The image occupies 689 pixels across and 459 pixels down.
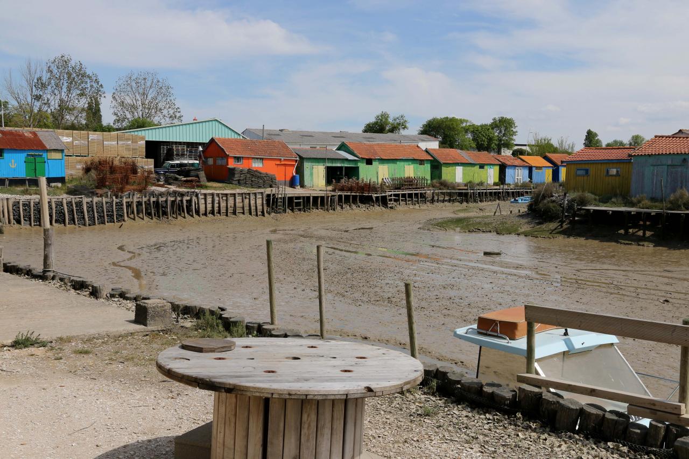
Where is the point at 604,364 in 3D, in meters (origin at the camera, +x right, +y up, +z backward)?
(3.41, -1.77, -8.09)

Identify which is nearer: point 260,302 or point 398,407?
point 398,407

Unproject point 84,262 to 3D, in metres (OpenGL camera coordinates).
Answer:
(-9.56, -1.23, -22.75)

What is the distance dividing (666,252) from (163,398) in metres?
26.3

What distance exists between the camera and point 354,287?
61.2ft

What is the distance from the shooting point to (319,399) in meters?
3.95

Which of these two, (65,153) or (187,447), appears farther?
(65,153)

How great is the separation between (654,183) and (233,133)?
121ft

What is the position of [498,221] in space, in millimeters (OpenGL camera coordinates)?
(9707, 510, -39031)

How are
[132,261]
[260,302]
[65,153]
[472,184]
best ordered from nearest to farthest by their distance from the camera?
[260,302] < [132,261] < [65,153] < [472,184]

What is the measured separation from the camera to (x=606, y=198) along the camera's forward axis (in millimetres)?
38688

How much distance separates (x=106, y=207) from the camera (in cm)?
3603

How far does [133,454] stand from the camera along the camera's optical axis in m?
5.42

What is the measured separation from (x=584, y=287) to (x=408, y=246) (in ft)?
36.0

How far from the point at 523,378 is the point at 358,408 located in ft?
10.9

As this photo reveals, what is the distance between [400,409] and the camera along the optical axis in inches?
282

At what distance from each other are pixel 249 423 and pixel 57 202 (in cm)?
3340

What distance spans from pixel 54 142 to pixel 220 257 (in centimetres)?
2514

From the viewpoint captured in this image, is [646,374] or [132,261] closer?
[646,374]

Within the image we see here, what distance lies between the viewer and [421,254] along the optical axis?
26.8m

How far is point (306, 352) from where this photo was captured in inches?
197

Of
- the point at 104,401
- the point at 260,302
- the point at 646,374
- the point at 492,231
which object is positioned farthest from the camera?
the point at 492,231

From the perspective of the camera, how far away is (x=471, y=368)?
429 inches
